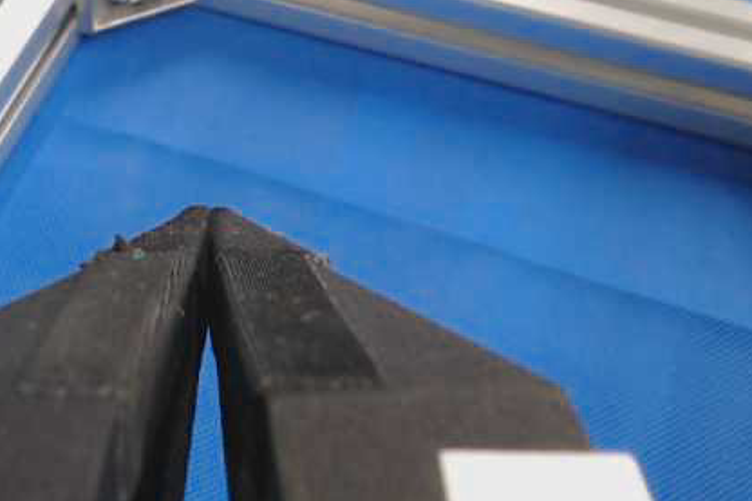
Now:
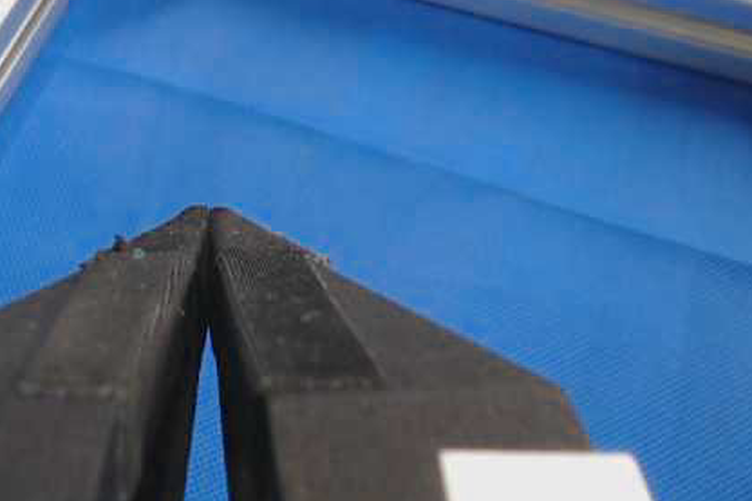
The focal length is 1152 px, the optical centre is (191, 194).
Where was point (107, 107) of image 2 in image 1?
[103, 166]
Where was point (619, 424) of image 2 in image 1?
hidden
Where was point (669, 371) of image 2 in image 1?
[657, 429]
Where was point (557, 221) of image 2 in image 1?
[545, 280]
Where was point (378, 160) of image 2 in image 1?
[369, 219]
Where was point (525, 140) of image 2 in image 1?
[513, 199]
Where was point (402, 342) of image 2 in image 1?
on the gripper
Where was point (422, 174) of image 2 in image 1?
[412, 233]
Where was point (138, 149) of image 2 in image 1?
[133, 207]
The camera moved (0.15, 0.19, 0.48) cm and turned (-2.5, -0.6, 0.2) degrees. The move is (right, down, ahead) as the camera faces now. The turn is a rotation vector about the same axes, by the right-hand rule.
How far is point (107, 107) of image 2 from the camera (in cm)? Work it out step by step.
In image 1: (103, 166)
Lens distortion: small
Without the rotation = (103, 166) rotated by (2.5, 0.6, -0.2) degrees = (115, 116)
Disparity in y = 116 - 107 = 9 px, too small to triangulate
Estimated depth ≈ 30.4 cm
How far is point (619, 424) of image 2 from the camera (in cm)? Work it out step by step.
In image 1: hidden, so can't triangulate
Estimated depth ≈ 25.3 cm
